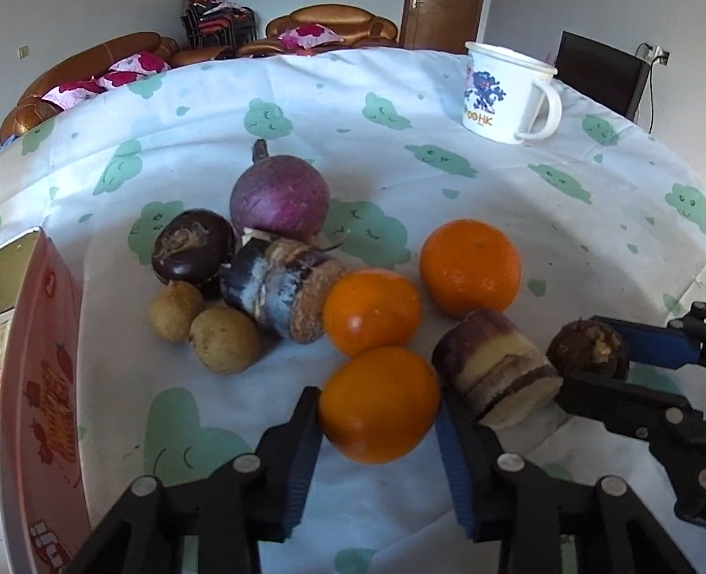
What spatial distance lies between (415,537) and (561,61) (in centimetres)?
212.5

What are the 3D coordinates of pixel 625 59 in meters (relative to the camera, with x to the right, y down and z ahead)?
(1.072, -0.960, 0.877)

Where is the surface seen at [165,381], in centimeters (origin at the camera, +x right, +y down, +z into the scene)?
(-7.9, 3.7, 12.8)

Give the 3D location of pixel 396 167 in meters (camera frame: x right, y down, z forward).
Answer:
(0.032, -0.090, 0.253)

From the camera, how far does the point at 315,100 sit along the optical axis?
32.5 centimetres

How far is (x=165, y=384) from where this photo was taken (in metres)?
0.127

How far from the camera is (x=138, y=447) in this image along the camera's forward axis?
4.21 inches

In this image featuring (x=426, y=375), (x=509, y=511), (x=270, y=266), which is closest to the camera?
(x=509, y=511)

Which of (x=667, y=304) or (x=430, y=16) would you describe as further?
(x=430, y=16)

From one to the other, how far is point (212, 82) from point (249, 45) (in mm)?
3292

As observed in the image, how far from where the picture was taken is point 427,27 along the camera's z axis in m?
3.175

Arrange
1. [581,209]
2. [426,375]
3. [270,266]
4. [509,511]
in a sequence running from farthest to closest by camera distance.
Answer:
[581,209] > [270,266] > [426,375] > [509,511]

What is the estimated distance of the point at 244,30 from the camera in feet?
9.801

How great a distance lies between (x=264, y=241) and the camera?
0.137 m

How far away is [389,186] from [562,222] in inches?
5.11

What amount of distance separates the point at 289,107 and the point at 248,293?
10.47 inches

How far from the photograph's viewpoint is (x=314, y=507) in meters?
0.099

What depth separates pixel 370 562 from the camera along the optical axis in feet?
0.284

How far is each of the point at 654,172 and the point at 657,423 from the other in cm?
34.1

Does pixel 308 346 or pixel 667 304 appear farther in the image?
pixel 667 304

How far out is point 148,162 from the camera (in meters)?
0.255

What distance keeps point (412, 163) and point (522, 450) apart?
21.7 centimetres

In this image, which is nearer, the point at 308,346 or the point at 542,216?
the point at 308,346
